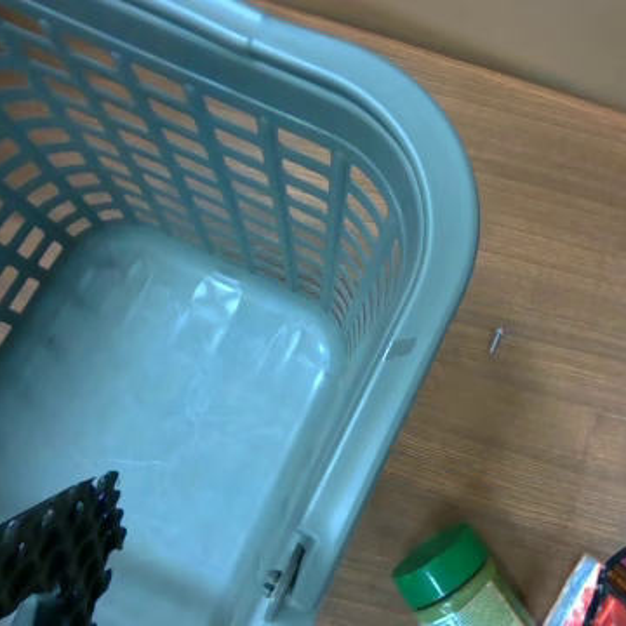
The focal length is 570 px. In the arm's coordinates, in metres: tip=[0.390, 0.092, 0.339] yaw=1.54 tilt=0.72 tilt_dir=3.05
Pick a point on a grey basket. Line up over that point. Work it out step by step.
Grey basket: pixel (47, 122)
Going straight down, the gripper lands at: (373, 492)
Gap right in the image ≈ -0.187 m
Gap up in the image ≈ 0.194 m
Image right, in the arm's axes = (cos(yaw), sin(yaw)) = (cos(1.54), sin(1.54)) = (0.031, 1.000)
Image up, in the arm's axes = (-sin(yaw), cos(yaw)) = (-1.000, 0.031)
Move = gap right × image right + gap up × image up = -0.187 × (0.031, 1.000) + 0.194 × (-1.000, 0.031) = (-0.200, -0.181) m
Target = tip + move = (0.390, 0.092) + (-0.200, -0.181) = (0.190, -0.089) m
Length of the move = √((-0.200)² + (-0.181)²) = 0.270 m
Lined up to begin with (within 0.02 m)? 0.270 ≥ 0.02, so no
